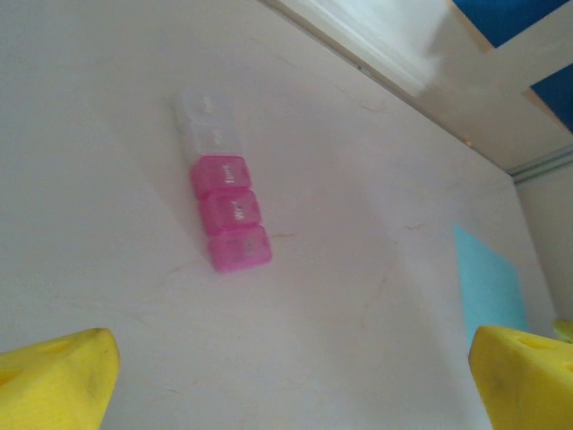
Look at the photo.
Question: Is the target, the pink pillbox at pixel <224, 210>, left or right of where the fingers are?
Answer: Left.

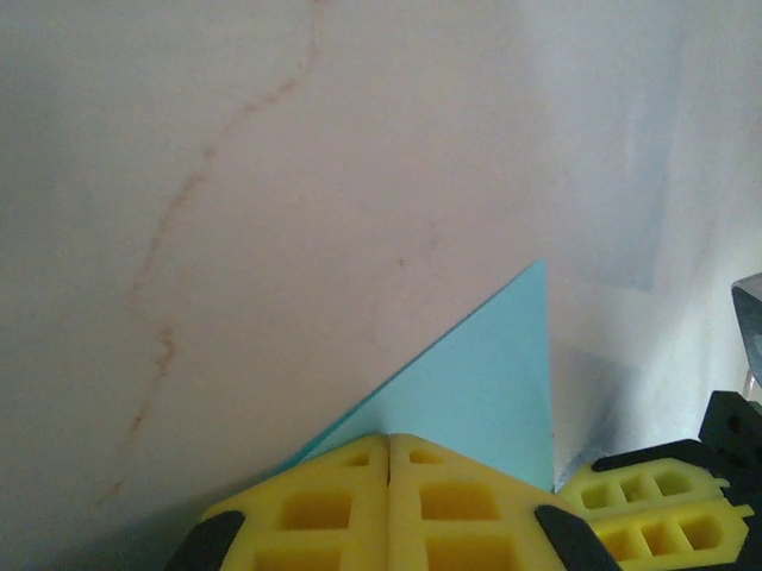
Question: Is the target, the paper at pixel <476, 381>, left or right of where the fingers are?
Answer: Right.

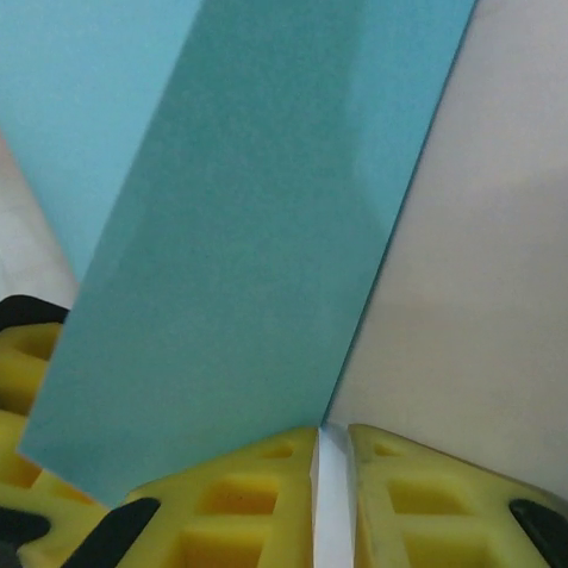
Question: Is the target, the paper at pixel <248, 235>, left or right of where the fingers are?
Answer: Left.

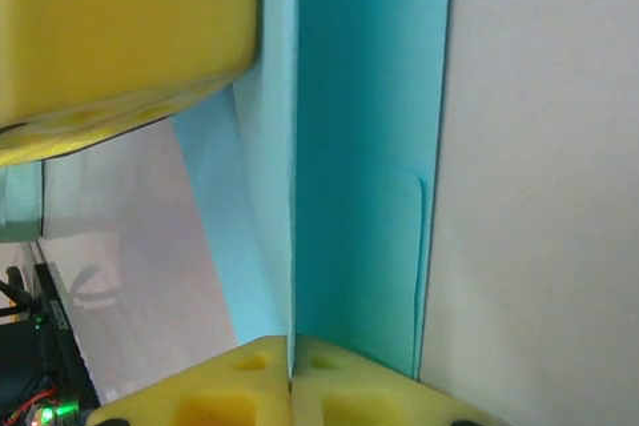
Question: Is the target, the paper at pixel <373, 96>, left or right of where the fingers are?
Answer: Right.

